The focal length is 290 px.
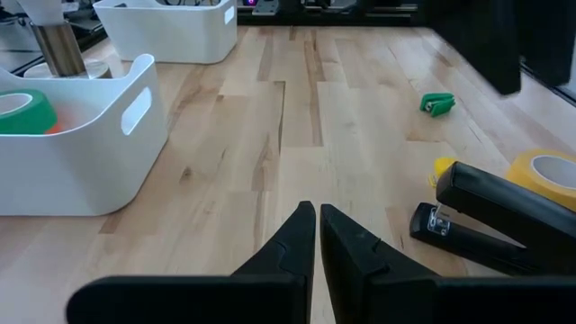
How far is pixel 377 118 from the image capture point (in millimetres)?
342

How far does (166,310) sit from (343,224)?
0.059m

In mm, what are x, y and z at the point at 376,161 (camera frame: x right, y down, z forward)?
(83, -3, 281)

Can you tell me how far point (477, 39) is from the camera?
0.177 m

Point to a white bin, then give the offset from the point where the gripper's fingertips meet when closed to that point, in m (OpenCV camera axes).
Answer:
(135, 135), offset (-0.134, -0.043, 0.121)

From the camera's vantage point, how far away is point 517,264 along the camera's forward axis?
190mm

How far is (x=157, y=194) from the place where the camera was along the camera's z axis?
245 mm

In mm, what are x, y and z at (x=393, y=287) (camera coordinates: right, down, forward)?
(17, 20, 48)

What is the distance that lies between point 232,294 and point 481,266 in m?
0.217

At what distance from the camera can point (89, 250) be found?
0.665 feet

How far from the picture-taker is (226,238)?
0.211 m

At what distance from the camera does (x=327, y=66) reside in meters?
0.461

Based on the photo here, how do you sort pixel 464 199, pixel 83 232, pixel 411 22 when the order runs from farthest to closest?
pixel 411 22, pixel 83 232, pixel 464 199

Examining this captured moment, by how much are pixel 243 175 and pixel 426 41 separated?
0.488 metres

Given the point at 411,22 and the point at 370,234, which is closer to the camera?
the point at 370,234

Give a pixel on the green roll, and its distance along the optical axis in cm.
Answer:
[22,108], 24.9 cm

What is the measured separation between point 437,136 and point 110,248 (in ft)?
1.051

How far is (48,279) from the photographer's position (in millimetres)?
186

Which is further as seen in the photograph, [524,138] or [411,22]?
[411,22]
